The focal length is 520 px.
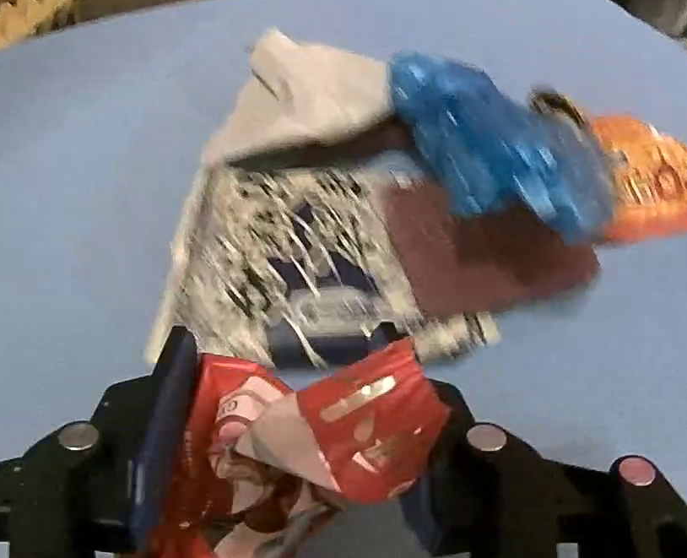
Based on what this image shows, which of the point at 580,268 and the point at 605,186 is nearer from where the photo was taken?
the point at 605,186

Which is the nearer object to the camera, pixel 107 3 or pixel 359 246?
pixel 359 246

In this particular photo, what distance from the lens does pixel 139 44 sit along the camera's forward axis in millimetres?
328

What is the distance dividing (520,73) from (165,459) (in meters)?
0.330

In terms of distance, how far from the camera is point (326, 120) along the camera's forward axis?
0.219 m

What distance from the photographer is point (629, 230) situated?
0.221 m

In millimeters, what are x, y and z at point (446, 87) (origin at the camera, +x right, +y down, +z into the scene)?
(44, -77, 202)

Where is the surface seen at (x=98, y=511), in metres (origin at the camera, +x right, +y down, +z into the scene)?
(-0.034, 0.035, 0.064)

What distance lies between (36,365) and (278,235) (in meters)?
0.106

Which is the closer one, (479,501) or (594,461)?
(479,501)

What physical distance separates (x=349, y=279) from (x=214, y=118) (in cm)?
14.4

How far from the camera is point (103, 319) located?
0.186 m

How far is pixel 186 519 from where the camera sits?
0.086m

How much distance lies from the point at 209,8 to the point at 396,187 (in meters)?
0.267

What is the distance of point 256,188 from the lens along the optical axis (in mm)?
206

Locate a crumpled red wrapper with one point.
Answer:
(281, 477)

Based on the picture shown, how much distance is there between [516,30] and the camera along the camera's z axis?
0.367m

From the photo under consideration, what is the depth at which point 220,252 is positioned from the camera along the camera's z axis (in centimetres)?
18.9
